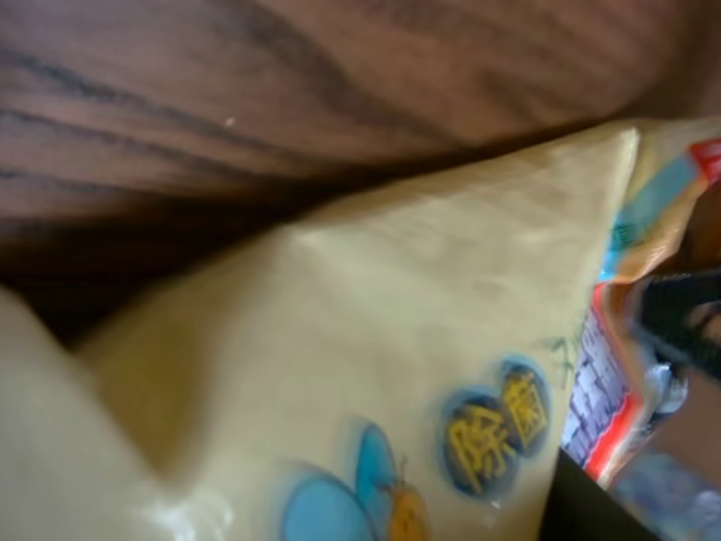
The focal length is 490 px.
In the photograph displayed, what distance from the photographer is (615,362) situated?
0.139 metres

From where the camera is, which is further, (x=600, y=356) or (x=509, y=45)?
(x=600, y=356)

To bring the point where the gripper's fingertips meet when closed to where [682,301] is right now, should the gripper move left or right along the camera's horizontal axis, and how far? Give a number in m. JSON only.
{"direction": "right", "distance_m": 0.083}

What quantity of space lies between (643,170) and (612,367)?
0.187ft

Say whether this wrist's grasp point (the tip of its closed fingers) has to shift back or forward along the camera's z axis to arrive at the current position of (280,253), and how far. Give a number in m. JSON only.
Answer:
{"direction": "back", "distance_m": 0.022}

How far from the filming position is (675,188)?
0.131 meters

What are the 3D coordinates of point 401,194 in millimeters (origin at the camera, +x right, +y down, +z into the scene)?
(8, -14, 91)

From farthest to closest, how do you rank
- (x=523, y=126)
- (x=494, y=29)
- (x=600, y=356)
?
1. (x=600, y=356)
2. (x=523, y=126)
3. (x=494, y=29)

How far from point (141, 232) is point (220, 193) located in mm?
11

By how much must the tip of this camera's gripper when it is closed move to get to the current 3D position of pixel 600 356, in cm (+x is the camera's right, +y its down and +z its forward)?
(6.6, -0.9, 4.2)

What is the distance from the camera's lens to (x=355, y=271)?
7.9 cm

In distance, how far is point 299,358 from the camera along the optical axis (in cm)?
6.6

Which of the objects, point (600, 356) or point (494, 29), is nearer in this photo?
point (494, 29)

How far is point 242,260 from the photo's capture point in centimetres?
7.1

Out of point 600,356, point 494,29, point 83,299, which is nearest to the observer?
point 83,299

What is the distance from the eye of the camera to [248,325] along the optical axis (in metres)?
0.065

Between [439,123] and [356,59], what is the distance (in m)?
0.025

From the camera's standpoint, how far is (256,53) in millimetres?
63

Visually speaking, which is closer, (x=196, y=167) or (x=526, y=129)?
(x=196, y=167)

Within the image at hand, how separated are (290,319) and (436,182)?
4.5 centimetres

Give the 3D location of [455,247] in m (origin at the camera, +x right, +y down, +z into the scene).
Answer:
(0.018, -0.004, 0.092)

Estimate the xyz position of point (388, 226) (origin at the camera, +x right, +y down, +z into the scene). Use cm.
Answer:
(0.5, -0.8, 8.7)

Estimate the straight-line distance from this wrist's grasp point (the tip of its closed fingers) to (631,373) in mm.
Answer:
90

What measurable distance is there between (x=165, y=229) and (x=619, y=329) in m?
0.121

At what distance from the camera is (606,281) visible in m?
0.127

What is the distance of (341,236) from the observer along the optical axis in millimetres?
80
